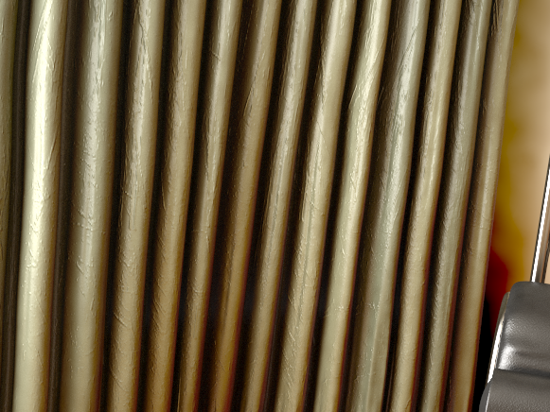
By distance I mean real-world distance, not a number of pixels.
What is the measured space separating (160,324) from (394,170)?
2.25ft

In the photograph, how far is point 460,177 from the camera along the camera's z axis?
84.6 inches

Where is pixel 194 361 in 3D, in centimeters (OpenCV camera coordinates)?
(-19, 36, 199)

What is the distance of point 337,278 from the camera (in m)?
2.12

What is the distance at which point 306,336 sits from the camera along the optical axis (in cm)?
213

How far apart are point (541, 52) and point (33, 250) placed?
4.85 ft

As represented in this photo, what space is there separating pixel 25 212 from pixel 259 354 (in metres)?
0.70

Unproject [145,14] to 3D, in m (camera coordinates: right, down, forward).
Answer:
(-0.27, -0.40, 1.74)

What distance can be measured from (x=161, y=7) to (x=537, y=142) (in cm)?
119

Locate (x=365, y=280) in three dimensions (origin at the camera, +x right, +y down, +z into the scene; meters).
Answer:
(0.24, 0.19, 2.17)

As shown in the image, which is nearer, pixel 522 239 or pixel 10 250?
pixel 10 250

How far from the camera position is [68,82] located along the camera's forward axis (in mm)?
1759

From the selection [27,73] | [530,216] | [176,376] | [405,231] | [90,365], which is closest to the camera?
[27,73]

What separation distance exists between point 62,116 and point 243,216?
474 millimetres

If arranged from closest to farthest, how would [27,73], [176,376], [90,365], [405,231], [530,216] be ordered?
[27,73] < [90,365] < [176,376] < [405,231] < [530,216]

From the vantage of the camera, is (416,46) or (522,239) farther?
(522,239)

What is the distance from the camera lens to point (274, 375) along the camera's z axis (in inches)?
87.2

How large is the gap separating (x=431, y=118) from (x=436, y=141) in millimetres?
60

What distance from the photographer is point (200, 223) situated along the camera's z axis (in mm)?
1927

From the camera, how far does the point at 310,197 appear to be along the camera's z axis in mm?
2070

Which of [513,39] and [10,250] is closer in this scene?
[10,250]

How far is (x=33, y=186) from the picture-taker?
171 centimetres

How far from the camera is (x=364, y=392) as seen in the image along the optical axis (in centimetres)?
220
